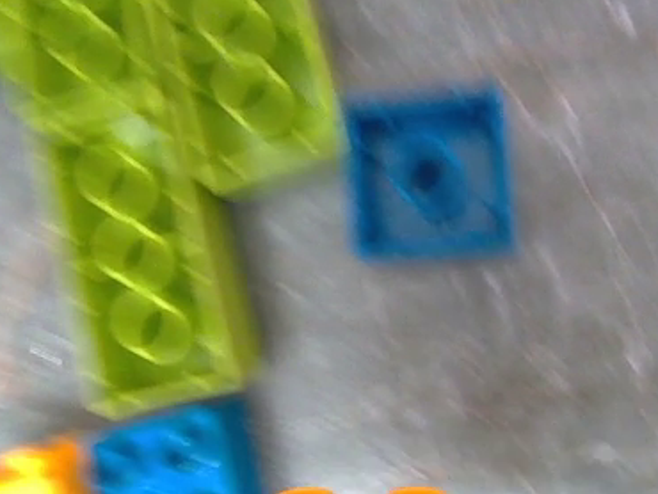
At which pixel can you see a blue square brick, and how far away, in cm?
(429, 175), 14.1 cm

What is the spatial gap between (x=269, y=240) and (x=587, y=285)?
74mm

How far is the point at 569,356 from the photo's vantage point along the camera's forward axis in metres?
0.149

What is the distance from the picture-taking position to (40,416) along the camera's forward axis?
17.9cm

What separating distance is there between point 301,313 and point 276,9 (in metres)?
0.067

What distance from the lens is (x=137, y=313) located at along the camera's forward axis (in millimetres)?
152

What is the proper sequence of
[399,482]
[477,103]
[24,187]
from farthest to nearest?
[24,187] → [399,482] → [477,103]

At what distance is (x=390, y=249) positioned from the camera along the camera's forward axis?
0.139 metres

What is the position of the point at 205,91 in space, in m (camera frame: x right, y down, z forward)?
(-0.026, -0.033, 0.151)

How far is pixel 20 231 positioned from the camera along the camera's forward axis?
18.3 centimetres

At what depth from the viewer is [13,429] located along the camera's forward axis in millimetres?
181

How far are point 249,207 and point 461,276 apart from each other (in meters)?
0.053

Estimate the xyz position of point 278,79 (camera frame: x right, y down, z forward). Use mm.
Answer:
(-10, -35, 146)

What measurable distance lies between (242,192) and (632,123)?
0.089 m

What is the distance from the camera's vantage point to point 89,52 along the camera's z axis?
0.159 m

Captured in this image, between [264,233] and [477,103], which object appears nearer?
[477,103]

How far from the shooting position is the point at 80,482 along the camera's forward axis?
149 mm

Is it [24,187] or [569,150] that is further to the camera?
[24,187]
